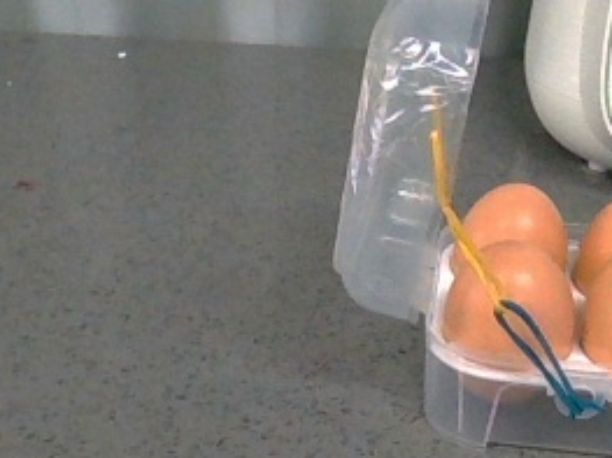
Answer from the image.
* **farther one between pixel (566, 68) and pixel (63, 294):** pixel (566, 68)
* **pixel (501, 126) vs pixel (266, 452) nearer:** pixel (266, 452)
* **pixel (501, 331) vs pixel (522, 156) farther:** pixel (522, 156)
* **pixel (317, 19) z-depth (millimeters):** 738
